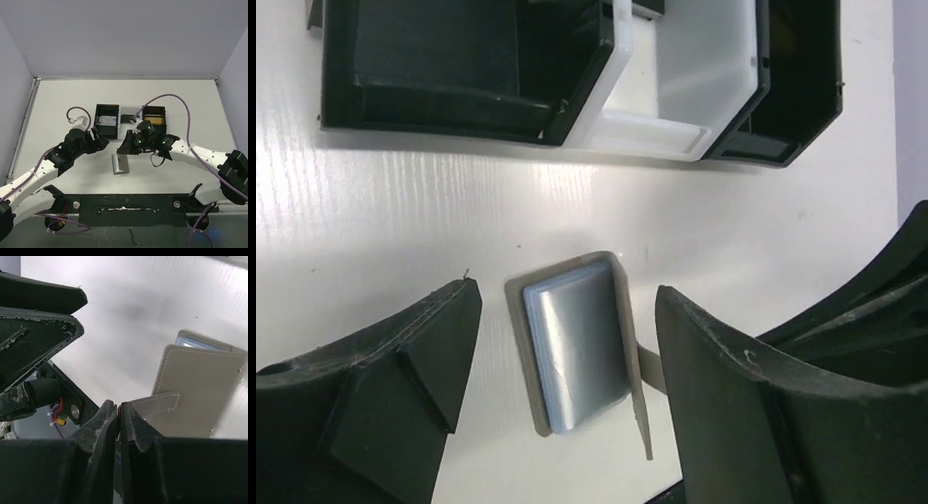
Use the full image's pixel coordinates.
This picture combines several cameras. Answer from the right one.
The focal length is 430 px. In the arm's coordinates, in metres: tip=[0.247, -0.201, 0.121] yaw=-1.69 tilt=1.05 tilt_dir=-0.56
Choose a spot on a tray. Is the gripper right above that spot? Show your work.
Tray: pixel (661, 142)
Where the gripper would land: (452, 273)
Offset right in the picture ≈ 0.128 m
Offset up in the picture ≈ 0.086 m
Picture right, in the arm's axes = (cos(yaw), sin(yaw)) = (cos(-1.69), sin(-1.69)) = (-0.119, -0.993)
Picture up, in the arm's axes = (-sin(yaw), cos(yaw)) = (0.993, -0.119)
Move = offset right × picture right + offset up × picture up = 0.128 × (-0.119, -0.993) + 0.086 × (0.993, -0.119) = (0.070, -0.137) m
Target = tip + move = (0.247, -0.201) + (0.070, -0.137) = (0.317, -0.338) m
Distance to move = √(0.070² + (-0.137)²) = 0.154 m
Lined up (within 0.02 m)? 0.154 ≥ 0.02, so no
